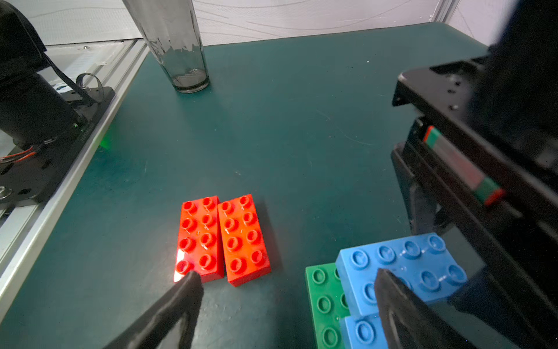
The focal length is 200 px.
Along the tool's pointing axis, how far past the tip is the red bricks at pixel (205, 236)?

6.2 centimeters

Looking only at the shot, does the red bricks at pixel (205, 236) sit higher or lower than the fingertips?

higher

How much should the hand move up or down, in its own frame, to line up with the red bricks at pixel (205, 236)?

down by 3.0 centimeters

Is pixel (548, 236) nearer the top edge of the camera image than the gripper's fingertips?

yes

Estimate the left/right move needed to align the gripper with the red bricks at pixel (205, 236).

left by 6.4 centimeters

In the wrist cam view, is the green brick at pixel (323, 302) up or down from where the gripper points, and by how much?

down by 4.8 centimeters

